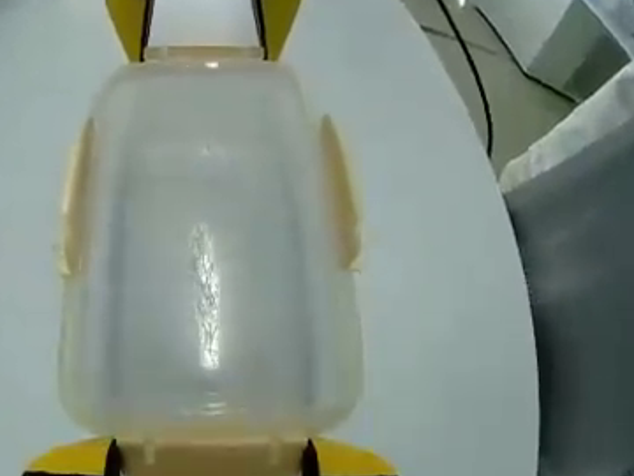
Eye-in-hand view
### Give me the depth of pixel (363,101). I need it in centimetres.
Roughly 28.6cm from the viewpoint.

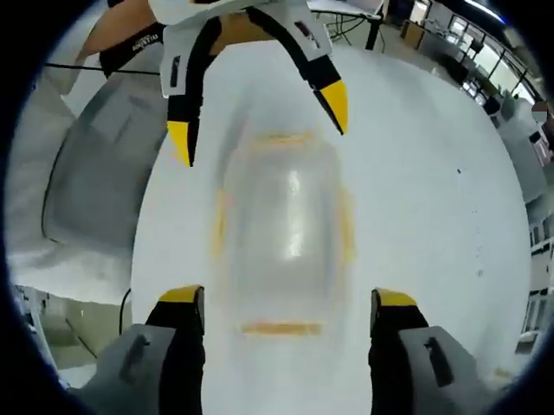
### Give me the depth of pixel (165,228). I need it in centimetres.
Roughly 22.2cm from the viewpoint.

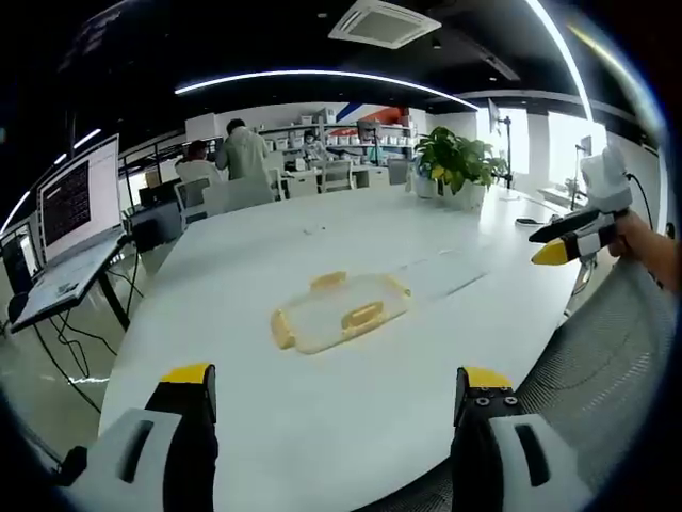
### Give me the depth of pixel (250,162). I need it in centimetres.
Roughly 213.1cm from the viewpoint.

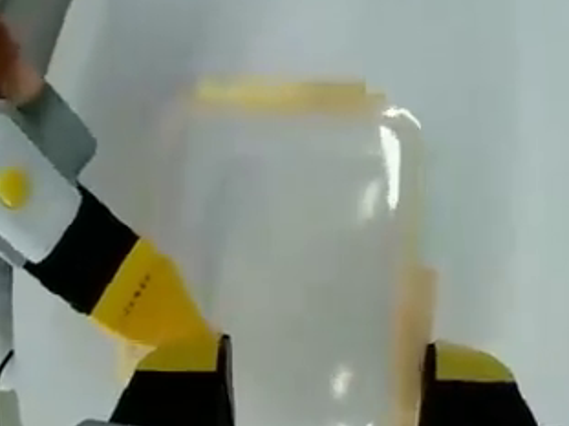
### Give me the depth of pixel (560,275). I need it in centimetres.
Roughly 16.3cm from the viewpoint.

